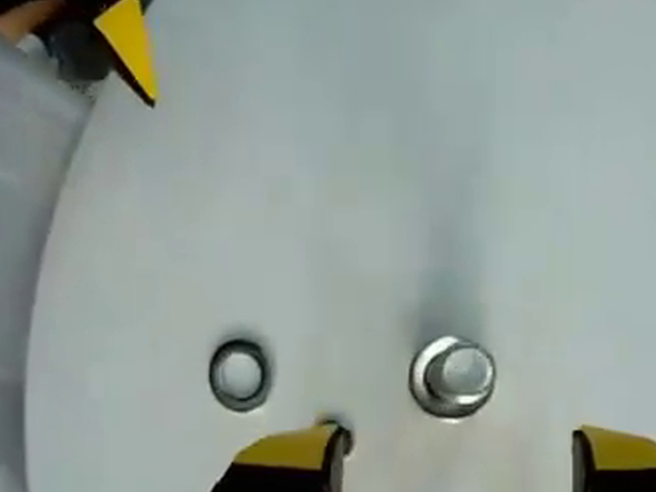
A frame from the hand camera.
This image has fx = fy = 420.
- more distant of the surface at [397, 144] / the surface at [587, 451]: the surface at [397, 144]
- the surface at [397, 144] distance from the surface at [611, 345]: 15.3 centimeters
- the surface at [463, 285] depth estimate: 18.9 centimeters
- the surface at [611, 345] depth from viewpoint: 16.3 centimeters
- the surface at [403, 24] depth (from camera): 26.2 centimeters
